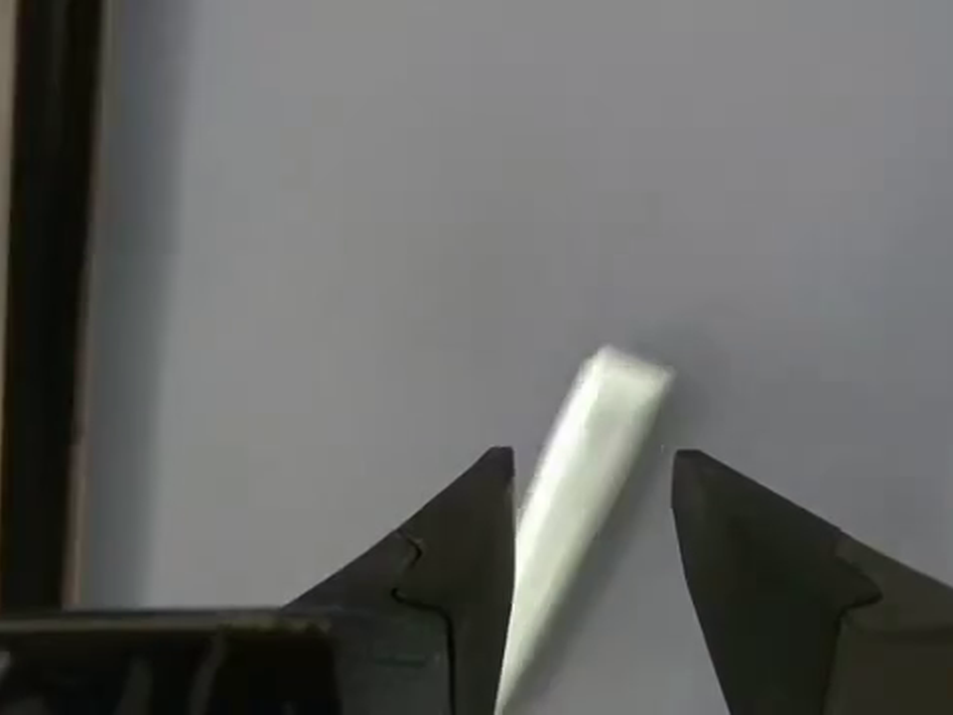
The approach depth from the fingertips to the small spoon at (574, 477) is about 1.6 centimeters.
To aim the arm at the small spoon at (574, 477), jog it 0.3 centimeters left and 1.0 centimeters down.
